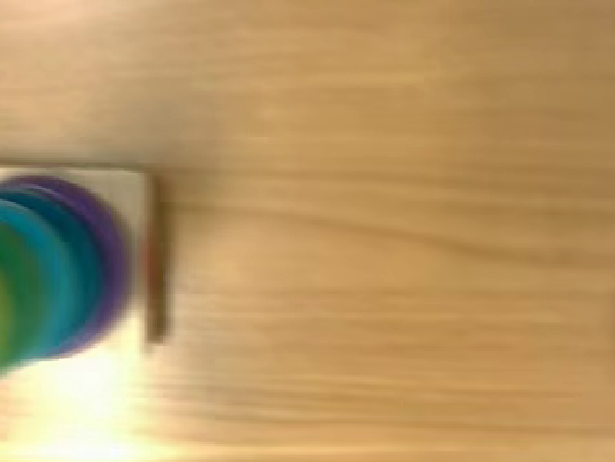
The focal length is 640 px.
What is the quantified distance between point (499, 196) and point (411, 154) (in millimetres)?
44

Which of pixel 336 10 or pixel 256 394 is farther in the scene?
pixel 256 394

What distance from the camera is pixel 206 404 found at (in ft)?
0.992

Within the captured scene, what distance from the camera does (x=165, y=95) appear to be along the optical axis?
28.5 cm

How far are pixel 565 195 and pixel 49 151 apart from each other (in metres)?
0.233

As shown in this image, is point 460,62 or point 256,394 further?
point 256,394

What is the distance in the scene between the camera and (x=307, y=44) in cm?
28.0

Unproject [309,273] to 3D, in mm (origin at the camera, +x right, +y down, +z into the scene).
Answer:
(1, 20, 292)

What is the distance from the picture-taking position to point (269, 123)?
285 millimetres

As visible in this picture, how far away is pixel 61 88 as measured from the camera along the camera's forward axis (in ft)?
0.940

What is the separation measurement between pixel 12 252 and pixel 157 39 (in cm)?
12.5

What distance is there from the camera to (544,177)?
0.928 feet

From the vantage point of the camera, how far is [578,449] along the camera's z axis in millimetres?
298

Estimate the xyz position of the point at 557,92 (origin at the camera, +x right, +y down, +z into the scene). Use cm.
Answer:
(10.9, -6.0, 27.8)

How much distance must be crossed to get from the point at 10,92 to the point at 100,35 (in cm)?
4.9

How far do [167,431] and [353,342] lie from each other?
102 millimetres

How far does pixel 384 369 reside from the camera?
0.297 metres

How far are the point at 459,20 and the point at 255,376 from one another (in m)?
0.184

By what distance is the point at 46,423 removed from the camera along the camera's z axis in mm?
307

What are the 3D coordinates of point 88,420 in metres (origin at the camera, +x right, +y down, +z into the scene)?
(-0.107, 0.093, 0.306)
